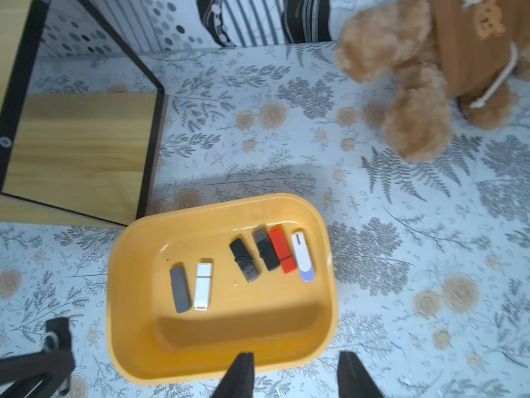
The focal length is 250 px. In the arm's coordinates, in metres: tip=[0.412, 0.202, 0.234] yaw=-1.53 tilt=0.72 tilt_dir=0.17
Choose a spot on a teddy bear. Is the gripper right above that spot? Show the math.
Teddy bear: pixel (417, 97)
Going straight down, the gripper lands at: (317, 314)
Error right in the image ≈ 0.106 m
Error up in the image ≈ 0.201 m
Image right, in the arm's axes = (cos(yaw), sin(yaw)) = (cos(-1.53), sin(-1.53)) = (0.041, -0.999)
Image up, in the arm's axes = (-sin(yaw), cos(yaw)) = (0.999, 0.041)
Move = error right × image right + error up × image up = 0.106 × (0.041, -0.999) + 0.201 × (0.999, 0.041) = (0.205, -0.098) m
Target = tip + move = (0.412, 0.202) + (0.205, -0.098) = (0.617, 0.104) m
Length of the move = √(0.205² + (-0.098)²) = 0.227 m
Lined up (within 0.02 m)? 0.227 ≥ 0.02, so no
